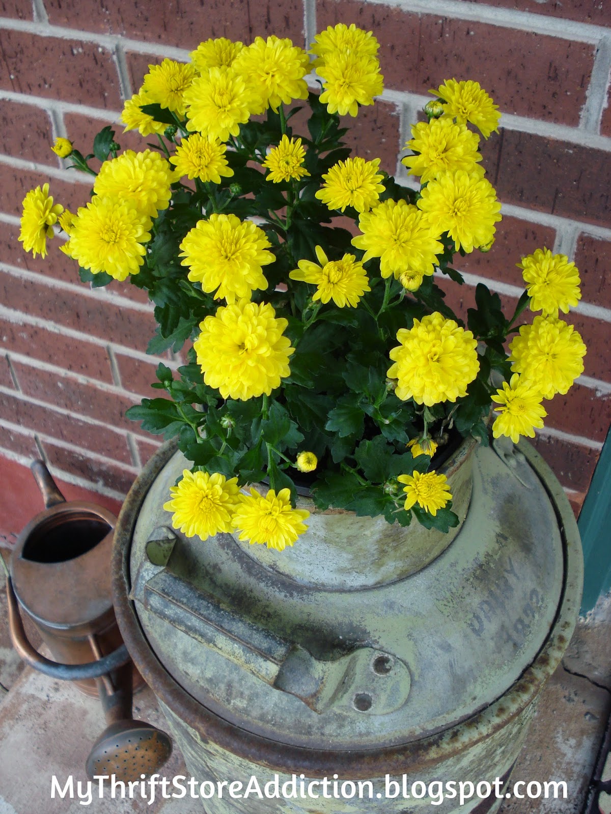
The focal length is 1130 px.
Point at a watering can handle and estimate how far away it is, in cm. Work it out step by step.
Position in the image: (52, 665)
Edge pixels: (8, 624), (104, 673)
Size in the image = sqrt((104 - 8)^2 + (673 - 624)^2) = 108 px
Actual size ≈ 9.4 cm
Distance = focal length * actual size / size in the image = 1130 * 9.4 / 108 = 98.4 cm
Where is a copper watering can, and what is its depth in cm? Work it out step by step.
Position in the image: (80, 624)
Edge pixels: (33, 463), (131, 778)
Size in the image = sqrt((131 - 33)^2 + (778 - 463)^2) = 330 px
Actual size ≈ 31.5 cm
Distance = focal length * actual size / size in the image = 1130 * 31.5 / 330 = 107.9 cm
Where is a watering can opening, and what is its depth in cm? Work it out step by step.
Position in the image: (64, 537)
Edge pixels: (21, 552), (109, 523)
Size in the image = sqrt((109 - 21)^2 + (552 - 523)^2) = 93 px
Actual size ≈ 9.6 cm
Distance = focal length * actual size / size in the image = 1130 * 9.6 / 93 = 116.6 cm
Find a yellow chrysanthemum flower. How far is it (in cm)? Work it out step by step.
Position in the image: (244, 350)
Edge pixels: (240, 400), (247, 300)
Size in the image = sqrt((247 - 240)^2 + (400 - 300)^2) = 100 px
Actual size ≈ 5.5 cm
Distance = focal length * actual size / size in the image = 1130 * 5.5 / 100 = 62.1 cm
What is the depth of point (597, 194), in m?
0.841
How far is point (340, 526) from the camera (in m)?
0.713
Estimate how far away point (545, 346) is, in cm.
67.7
